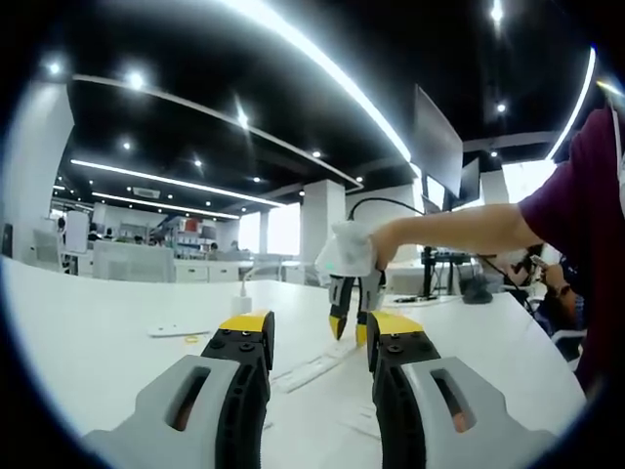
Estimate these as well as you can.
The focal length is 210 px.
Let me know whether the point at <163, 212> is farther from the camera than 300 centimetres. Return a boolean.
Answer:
true
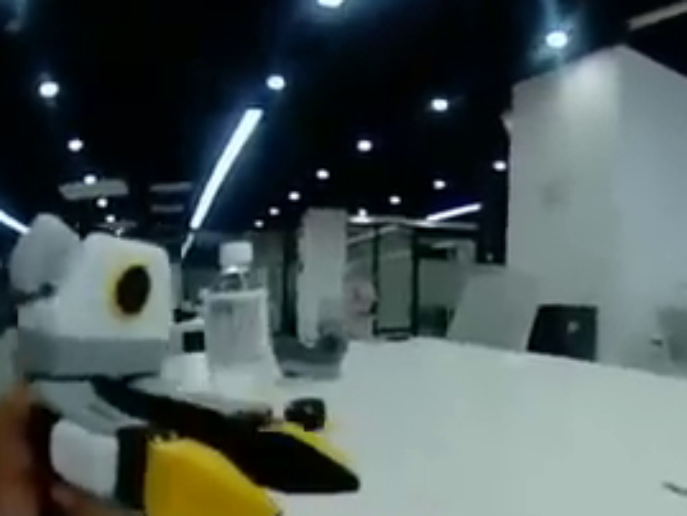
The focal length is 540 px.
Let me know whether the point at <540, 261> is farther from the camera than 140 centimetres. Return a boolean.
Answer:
true
